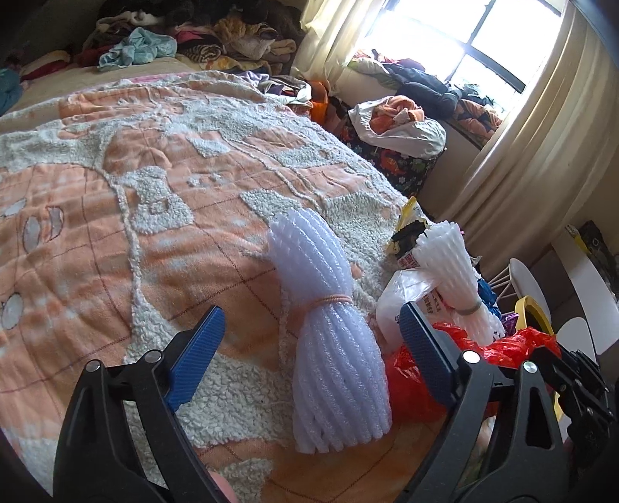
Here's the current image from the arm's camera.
Say whether the spot at pixel [314, 340] sits closer to the lens than the spot at pixel [503, 151] does. Return JSON. -> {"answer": true}
Depth estimate for the spot at pixel [300, 167], please. I need it in inches. Return JSON. -> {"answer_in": 10.8}
What is the direct line distance between the spot at pixel [395, 177] and the spot at pixel [308, 171] (inches)? Return JSON. -> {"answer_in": 35.0}
